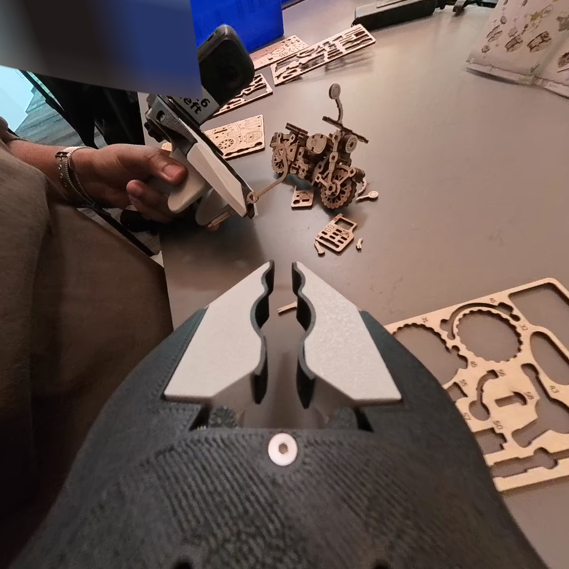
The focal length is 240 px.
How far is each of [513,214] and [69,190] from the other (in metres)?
0.409

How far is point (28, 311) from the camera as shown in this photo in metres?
0.150

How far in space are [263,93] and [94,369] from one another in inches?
17.80

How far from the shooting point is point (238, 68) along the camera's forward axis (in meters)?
0.226

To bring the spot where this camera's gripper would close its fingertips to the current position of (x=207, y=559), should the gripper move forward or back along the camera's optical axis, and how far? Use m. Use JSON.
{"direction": "back", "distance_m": 0.116}

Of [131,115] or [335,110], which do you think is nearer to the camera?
[335,110]

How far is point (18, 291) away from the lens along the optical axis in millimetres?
145

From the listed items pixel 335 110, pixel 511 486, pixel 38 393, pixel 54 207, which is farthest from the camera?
pixel 335 110

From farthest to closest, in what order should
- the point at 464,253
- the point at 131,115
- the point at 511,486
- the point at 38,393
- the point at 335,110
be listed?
the point at 131,115, the point at 335,110, the point at 464,253, the point at 38,393, the point at 511,486

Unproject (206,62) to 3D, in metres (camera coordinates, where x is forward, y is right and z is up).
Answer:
(0.217, -0.071, 0.202)

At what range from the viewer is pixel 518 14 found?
0.248m

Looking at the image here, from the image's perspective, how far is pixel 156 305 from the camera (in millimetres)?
225

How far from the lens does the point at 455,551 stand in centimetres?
3.8

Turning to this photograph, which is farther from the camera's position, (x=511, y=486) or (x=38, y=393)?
(x=38, y=393)

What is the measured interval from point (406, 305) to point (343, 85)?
35.8 centimetres

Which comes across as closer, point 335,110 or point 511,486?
point 511,486

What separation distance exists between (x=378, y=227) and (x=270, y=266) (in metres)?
0.133

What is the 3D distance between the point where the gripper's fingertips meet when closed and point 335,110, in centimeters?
28.5

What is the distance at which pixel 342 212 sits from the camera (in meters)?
0.228

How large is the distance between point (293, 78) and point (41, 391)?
504mm

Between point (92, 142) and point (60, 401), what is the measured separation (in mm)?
1293

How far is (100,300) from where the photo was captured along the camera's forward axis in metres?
0.195

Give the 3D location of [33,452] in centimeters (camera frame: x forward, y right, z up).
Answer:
(13.4, -14.1, -9.4)

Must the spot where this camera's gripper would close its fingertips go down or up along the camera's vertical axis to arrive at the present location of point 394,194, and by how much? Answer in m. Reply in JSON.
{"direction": "up", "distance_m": 0.071}

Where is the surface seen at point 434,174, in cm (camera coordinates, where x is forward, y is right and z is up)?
(22.5, 14.2, 10.3)

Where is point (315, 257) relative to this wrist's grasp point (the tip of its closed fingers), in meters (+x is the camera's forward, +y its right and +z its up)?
(0.056, 0.027, 0.010)

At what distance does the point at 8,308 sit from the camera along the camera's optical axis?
0.137 m
